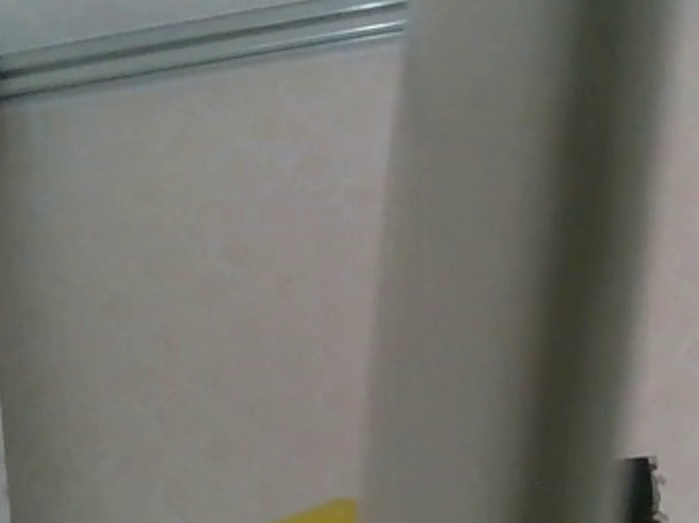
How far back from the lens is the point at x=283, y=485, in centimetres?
64.5cm
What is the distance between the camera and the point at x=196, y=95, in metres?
0.699m
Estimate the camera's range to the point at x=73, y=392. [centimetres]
68.0cm
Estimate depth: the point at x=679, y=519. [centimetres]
60.0cm
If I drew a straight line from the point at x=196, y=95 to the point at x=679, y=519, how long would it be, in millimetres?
532mm
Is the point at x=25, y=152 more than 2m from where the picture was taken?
No
